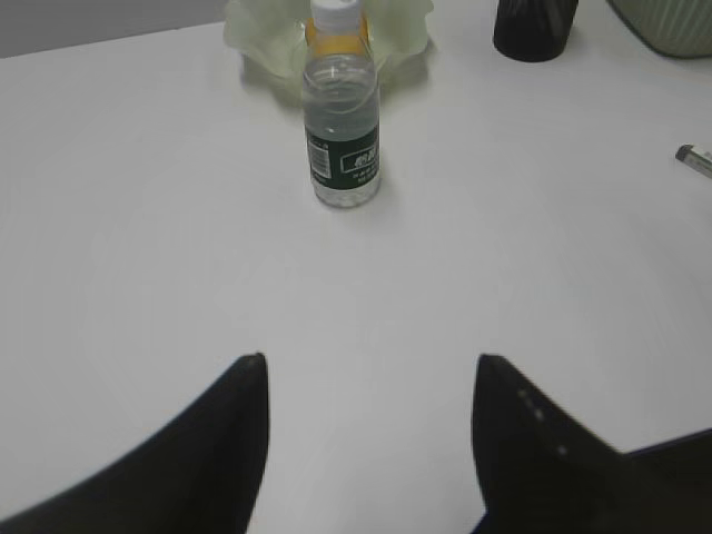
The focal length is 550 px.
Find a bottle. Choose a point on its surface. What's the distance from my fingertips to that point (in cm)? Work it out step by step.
Where the fingertips would meet: at (368, 409), depth ≈ 12.0 cm
Bottle: at (339, 89), depth ≈ 37.6 cm
Forward = object depth - fingertip depth = 37.6 - 12.0 = 25.6 cm
Right of the fingertips ≈ -1.4 cm
Down from the fingertips ≈ -14.4 cm
Straight-line distance = √(forward² + right² + down²) = √(25.6² + (-1.4)² + (-14.4)²) = 29.4 cm
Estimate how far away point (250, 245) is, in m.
0.444
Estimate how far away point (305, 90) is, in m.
0.390
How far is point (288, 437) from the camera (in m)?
0.348
